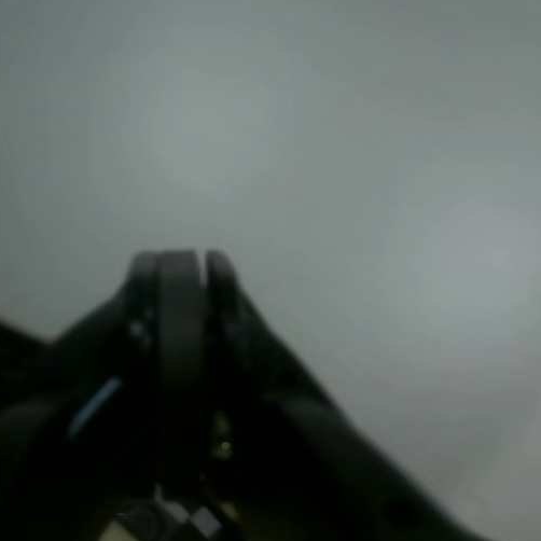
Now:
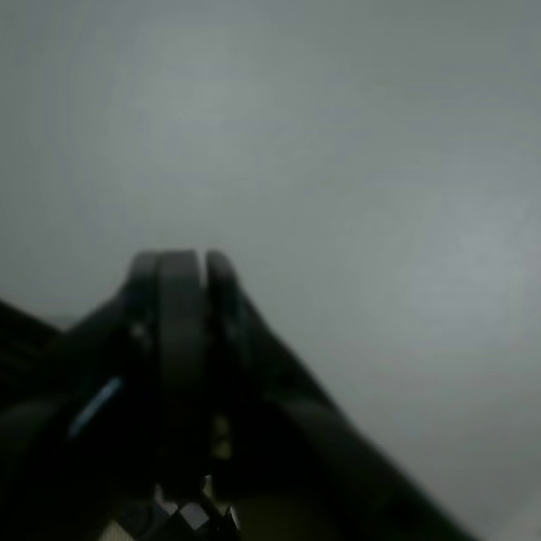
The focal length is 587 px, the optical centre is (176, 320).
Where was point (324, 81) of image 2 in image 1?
[259, 99]
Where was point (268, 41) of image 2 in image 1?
[207, 67]
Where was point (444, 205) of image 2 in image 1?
[371, 205]
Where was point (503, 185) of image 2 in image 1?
[425, 185]
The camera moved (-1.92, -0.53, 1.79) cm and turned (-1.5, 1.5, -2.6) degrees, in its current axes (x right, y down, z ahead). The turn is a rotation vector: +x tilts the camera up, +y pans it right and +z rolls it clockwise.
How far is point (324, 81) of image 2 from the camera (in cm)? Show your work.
Same point in image 1: (259, 99)
Lens distortion: small
Without the rotation = (259, 99) rotated by (1.5, -1.5, 2.6) degrees = (254, 86)
Shift in x = 254 - 324 = -70 px
Pixels from centre = 254 - 176 = 78 px
Depth = (focal length × move right - pixels from centre × move ahead) / shift = (587 × (-1.92) - 78 × 1.79) / (-70) = (-1127.04 - 139.62) / (-70) = -1266.66 / (-70) = 18.1 cm
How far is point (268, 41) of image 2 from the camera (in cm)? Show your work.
Same point in image 1: (207, 67)
Lens distortion: small
Without the rotation = (207, 67) rotated by (1.5, -1.5, 2.6) degrees = (204, 50)
Shift in x = 204 - 268 = -64 px
Pixels from centre = 204 - 176 = 28 px
Depth = (focal length × move right - pixels from centre × move ahead) / shift = (587 × (-1.92) - 28 × 1.79) / (-64) = (-1127.04 - 50.12) / (-64) = -1177.16 / (-64) = 18.4 cm
